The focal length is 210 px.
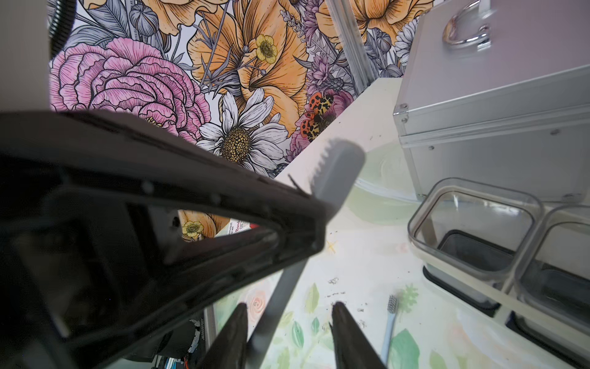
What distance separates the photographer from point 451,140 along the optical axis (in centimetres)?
23.4

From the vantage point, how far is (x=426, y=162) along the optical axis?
272 millimetres

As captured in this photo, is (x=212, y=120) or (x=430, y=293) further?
(x=212, y=120)

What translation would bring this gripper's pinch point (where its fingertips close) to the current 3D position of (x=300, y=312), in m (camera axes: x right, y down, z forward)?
(0.017, 0.130, 0.239)

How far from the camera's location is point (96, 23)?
407 mm

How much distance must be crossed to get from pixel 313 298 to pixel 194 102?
1.658 ft

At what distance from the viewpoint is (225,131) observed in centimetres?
58.2

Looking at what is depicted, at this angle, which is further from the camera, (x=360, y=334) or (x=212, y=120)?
(x=212, y=120)

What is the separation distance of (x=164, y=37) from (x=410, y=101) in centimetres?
51.9

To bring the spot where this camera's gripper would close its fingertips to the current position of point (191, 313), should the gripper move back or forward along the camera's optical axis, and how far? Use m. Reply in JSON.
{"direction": "back", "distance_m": 0.029}

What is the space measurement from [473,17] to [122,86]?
2.078ft

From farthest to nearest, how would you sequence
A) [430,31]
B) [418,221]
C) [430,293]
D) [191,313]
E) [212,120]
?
[212,120] > [430,31] > [430,293] > [418,221] > [191,313]

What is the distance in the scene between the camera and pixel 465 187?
0.199 m

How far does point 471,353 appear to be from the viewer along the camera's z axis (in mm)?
207

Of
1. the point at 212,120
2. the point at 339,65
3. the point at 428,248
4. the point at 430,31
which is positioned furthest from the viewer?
the point at 339,65

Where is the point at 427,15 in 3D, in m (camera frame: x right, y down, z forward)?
(0.214, -0.255, 0.319)

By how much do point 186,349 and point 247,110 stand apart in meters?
0.532

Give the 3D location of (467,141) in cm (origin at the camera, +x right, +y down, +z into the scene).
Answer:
(19.6, -5.3, 22.7)

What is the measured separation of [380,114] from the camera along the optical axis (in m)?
0.507

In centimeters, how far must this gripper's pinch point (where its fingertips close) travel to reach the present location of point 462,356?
23.5

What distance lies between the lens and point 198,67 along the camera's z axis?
1.638 ft

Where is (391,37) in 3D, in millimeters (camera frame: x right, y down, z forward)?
(256, -363, 516)

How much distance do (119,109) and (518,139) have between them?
26.97 inches

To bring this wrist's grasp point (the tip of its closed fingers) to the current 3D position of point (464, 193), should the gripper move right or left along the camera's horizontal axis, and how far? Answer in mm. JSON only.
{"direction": "right", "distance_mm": 171}

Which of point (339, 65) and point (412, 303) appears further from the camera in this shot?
point (339, 65)

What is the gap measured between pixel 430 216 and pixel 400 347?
0.148m

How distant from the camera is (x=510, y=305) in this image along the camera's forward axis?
0.146m
